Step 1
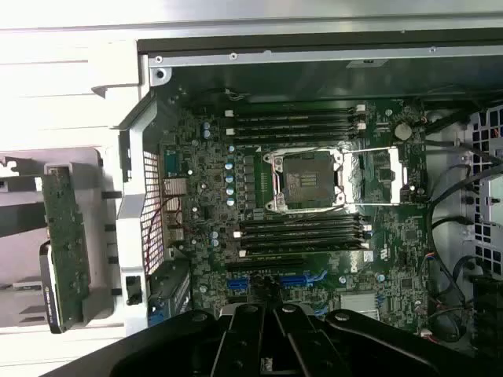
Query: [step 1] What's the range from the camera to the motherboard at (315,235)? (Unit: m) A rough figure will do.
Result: 0.36
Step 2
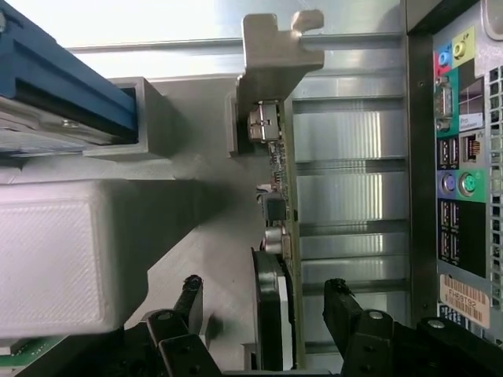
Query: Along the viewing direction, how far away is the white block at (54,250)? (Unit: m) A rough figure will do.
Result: 0.05
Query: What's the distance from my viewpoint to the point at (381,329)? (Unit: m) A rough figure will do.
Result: 0.09
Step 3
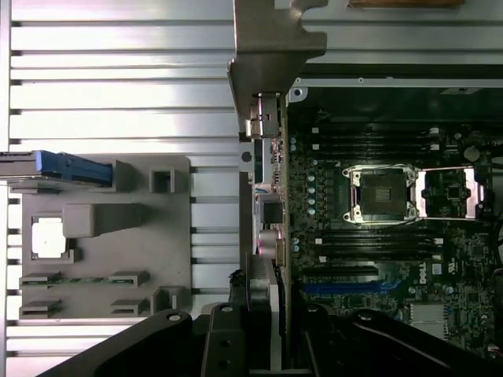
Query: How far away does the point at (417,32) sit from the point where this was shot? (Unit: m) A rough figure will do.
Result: 0.42
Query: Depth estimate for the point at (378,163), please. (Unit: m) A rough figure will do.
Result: 0.39
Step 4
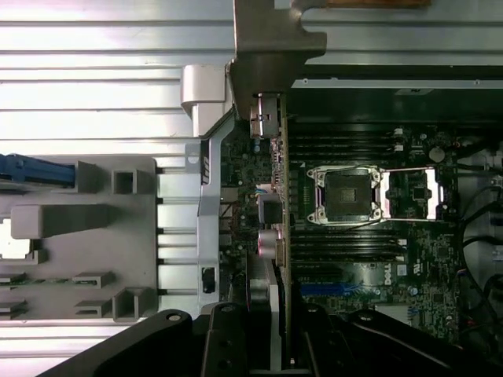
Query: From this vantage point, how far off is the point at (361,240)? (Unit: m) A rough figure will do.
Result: 0.39
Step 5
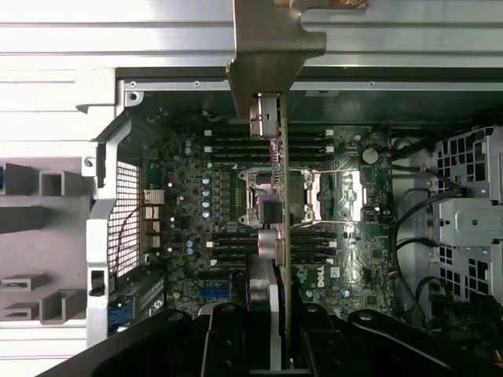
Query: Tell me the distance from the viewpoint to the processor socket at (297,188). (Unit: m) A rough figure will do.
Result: 0.39
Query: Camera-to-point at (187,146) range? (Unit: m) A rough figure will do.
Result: 0.38
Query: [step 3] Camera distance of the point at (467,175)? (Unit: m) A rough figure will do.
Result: 0.35
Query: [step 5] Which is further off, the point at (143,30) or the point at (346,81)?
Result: point at (143,30)
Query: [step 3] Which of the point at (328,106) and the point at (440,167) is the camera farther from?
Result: point at (440,167)
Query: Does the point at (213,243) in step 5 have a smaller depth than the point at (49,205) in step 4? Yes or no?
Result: no
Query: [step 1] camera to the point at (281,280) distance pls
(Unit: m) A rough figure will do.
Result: 0.36
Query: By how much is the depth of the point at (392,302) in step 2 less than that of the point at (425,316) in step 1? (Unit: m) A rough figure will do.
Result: 0.17
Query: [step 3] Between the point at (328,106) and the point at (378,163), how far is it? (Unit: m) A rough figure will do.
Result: 0.13
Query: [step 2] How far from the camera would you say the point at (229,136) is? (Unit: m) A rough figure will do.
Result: 0.16
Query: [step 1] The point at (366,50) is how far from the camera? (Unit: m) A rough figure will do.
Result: 0.21
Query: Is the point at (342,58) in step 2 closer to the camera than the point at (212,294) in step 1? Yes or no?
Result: yes
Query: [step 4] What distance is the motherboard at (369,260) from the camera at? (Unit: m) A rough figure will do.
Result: 0.38
